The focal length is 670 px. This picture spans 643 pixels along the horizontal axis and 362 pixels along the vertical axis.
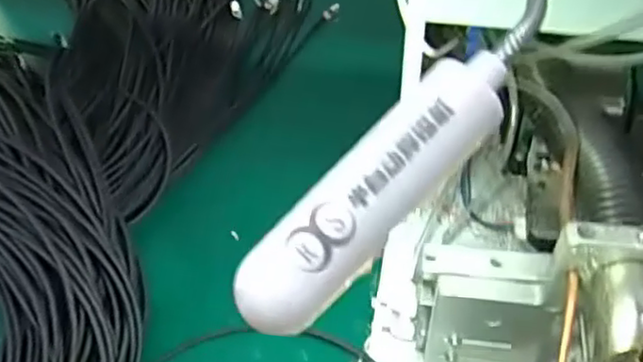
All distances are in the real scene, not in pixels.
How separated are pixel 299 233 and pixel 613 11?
0.268m

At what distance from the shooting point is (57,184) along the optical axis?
43.4cm

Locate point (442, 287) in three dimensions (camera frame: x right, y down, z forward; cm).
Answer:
(6.3, 5.5, 34.8)

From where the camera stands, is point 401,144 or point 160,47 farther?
point 160,47

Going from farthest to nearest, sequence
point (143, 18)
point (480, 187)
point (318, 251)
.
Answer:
point (143, 18), point (480, 187), point (318, 251)

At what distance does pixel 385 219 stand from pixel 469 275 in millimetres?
200

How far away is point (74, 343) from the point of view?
14.76 inches

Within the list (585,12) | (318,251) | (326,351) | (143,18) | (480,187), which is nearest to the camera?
(318,251)

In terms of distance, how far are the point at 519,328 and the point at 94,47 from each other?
441mm

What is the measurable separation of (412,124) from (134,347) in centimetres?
28.9

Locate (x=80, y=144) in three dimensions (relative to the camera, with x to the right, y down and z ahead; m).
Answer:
(-0.170, -0.026, 0.473)

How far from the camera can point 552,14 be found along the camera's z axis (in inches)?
14.71

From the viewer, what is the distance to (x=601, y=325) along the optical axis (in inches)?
11.67

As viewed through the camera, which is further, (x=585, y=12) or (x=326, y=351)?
(x=326, y=351)

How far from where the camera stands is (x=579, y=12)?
1.198 feet

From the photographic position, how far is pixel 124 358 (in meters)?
0.391

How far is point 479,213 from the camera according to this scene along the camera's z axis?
0.489 m

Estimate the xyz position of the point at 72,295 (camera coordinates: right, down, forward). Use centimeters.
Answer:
(-14.3, 6.6, 38.3)

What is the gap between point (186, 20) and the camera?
0.641m

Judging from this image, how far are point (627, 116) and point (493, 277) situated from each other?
20.4 cm

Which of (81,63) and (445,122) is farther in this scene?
(81,63)

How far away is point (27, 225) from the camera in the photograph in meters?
0.396
